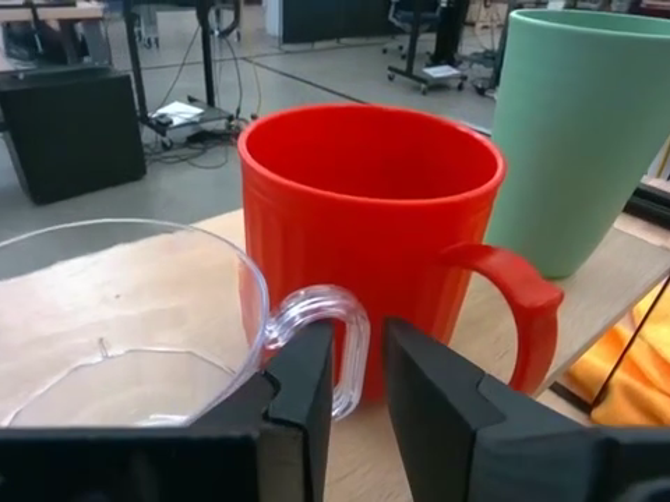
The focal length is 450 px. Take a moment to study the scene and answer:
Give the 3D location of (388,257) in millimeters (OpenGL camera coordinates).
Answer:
(15, -2, -127)

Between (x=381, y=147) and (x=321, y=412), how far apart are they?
0.139 m

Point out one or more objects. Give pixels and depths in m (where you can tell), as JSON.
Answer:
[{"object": "green cup", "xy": [592, 127], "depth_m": 0.199}, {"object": "red mug", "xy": [369, 237], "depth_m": 0.123}, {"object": "clear cup", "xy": [77, 350]}]

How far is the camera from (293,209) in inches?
4.93

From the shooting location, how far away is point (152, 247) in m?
0.246

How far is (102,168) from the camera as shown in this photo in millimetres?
2158

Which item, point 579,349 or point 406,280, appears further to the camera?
point 579,349

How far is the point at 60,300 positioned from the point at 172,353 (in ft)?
0.221

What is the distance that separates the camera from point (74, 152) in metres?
2.037

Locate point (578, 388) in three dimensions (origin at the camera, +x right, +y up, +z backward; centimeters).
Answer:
(19.5, -11.1, -36.7)

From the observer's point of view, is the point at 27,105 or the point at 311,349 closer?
the point at 311,349

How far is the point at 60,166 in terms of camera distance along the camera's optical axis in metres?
2.026

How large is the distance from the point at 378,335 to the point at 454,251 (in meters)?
0.039

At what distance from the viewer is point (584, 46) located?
18.4 cm

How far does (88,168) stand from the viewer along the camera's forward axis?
6.929 feet

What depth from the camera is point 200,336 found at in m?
0.190

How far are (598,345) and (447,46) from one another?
4.219 metres
